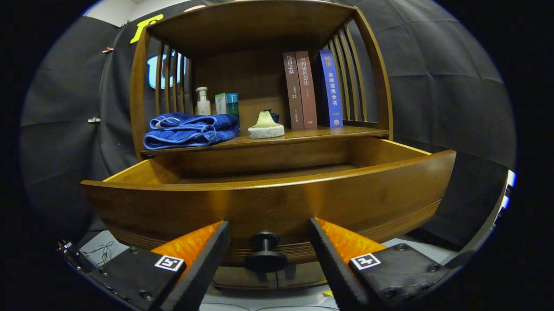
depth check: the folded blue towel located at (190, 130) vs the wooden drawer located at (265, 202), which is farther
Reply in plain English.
Looking at the folded blue towel located at (190, 130) and the wooden drawer located at (265, 202), the one further back is the folded blue towel.
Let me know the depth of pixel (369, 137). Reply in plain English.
Pixel (369, 137) sits 0.342 m from the camera.
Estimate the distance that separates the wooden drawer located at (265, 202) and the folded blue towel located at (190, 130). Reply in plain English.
From the wooden drawer located at (265, 202) to the folded blue towel located at (190, 130) it is 0.237 m.
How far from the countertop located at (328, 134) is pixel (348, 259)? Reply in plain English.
The estimated distance from the countertop located at (328, 134) to pixel (348, 259) is 0.265 m.
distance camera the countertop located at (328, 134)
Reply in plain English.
The countertop located at (328, 134) has a depth from the camera of 0.307 m.
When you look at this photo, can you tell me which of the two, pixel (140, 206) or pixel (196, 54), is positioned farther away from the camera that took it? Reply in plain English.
Between pixel (140, 206) and pixel (196, 54), the object deeper in the scene is pixel (196, 54).
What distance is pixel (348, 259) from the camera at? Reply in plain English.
The depth of pixel (348, 259) is 0.074 m.
